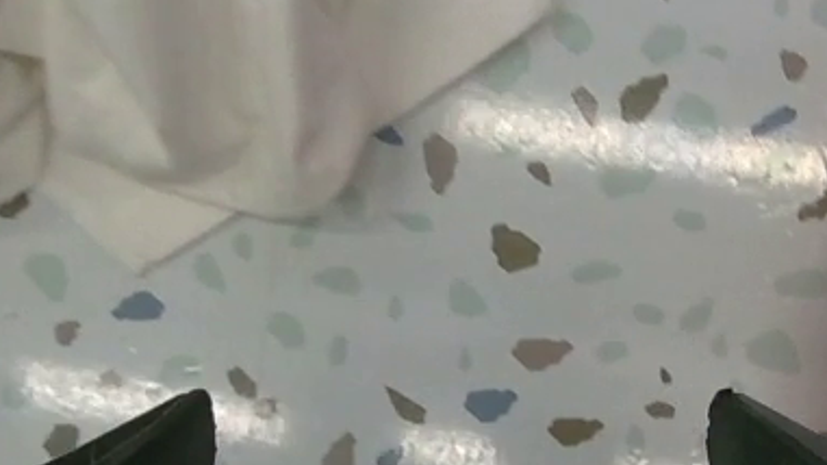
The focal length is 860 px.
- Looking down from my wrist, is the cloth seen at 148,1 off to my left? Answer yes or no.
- yes
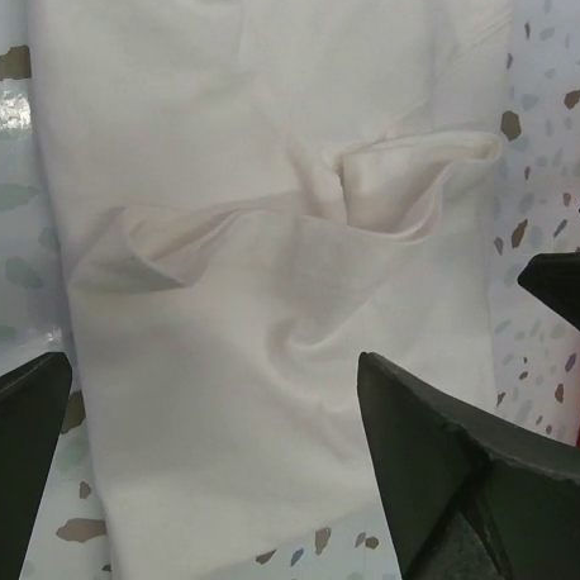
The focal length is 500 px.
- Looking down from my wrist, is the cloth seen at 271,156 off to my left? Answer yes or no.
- no
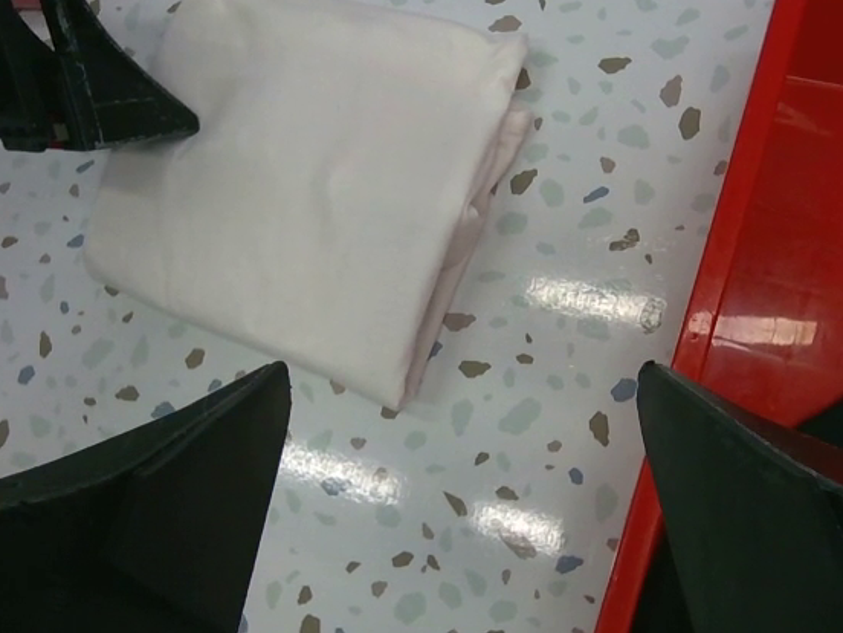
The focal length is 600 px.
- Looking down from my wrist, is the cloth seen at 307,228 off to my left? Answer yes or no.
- yes
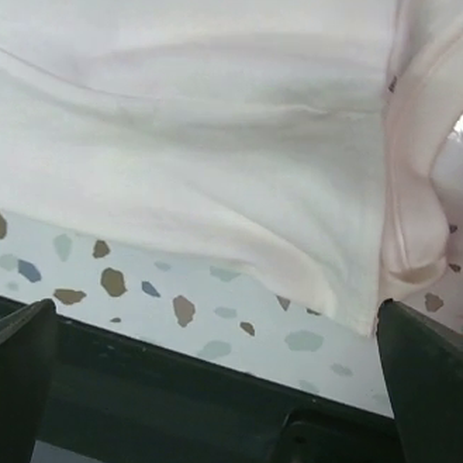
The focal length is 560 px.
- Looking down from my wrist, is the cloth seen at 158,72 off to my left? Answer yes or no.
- yes
